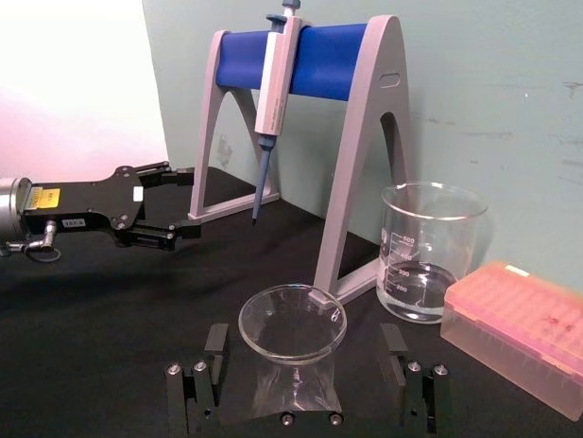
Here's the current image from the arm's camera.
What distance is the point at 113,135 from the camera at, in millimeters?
972 millimeters.
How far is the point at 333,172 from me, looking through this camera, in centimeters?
Maybe 54.8 centimeters.
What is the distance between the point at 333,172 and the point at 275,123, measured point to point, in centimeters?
Around 17.3 centimeters, point to point.
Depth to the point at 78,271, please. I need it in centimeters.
Roughly 45.5 centimeters.
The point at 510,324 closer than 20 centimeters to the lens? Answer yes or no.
no
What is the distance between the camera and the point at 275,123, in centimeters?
Its depth is about 39.8 centimeters.
